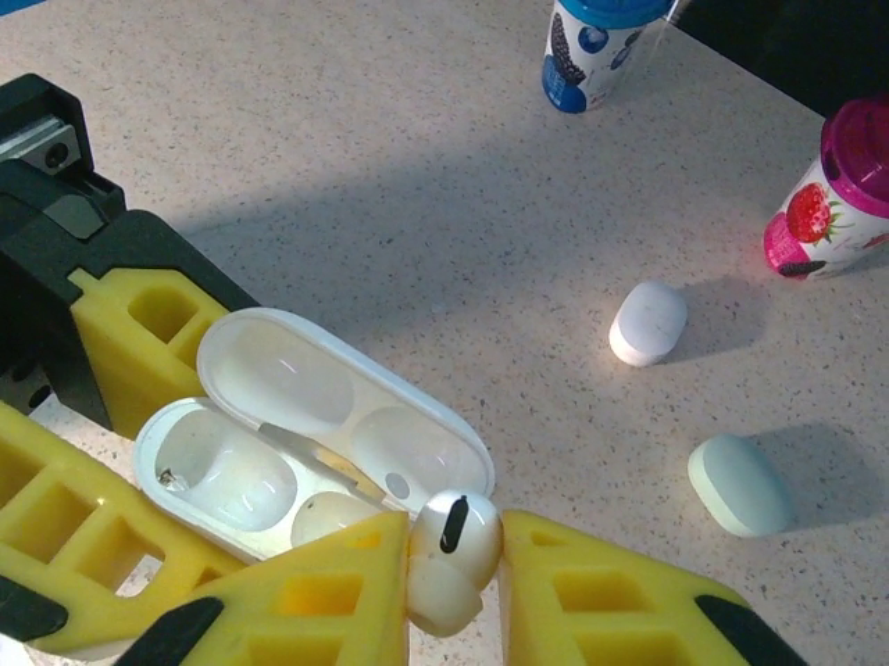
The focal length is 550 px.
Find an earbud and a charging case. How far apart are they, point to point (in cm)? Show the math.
Earbud: at (454, 547), depth ≈ 8.4 cm
Charging case: at (257, 464), depth ≈ 9.9 cm
Offset in the image plane ≈ 3.7 cm
Depth offset = 9.9 − 8.4 = 1.5 cm
Straight-line distance = √(offset in the image plane² + depth offset²) = √(3.7² + 1.5²) = 4.0 cm
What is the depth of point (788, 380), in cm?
36.8
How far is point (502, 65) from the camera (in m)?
0.494
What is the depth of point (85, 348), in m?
0.106
